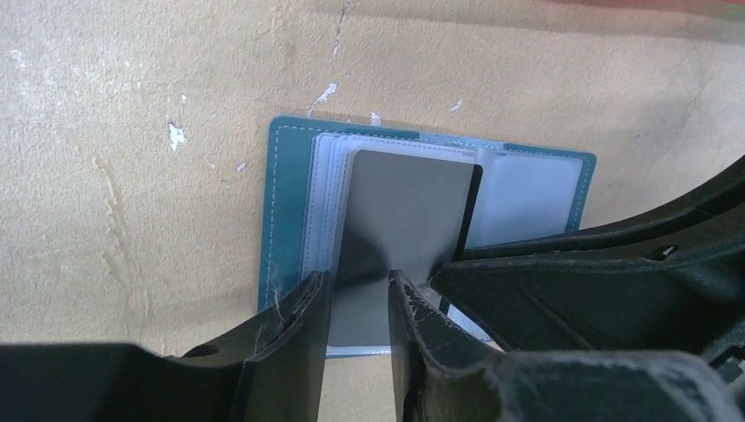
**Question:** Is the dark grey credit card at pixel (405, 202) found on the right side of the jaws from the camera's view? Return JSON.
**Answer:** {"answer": true}

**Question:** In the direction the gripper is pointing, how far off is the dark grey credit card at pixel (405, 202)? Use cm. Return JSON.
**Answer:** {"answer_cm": 3.1}

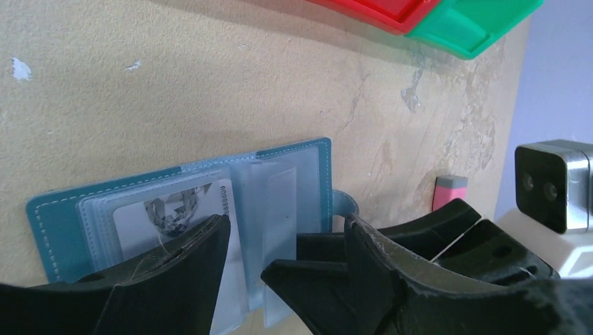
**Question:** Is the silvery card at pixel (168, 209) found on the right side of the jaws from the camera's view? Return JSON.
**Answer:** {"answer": false}

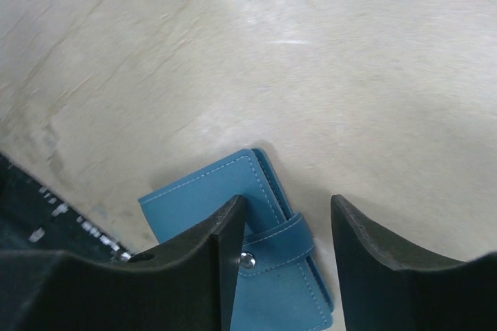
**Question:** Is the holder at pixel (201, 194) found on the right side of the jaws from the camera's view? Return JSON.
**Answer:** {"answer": false}

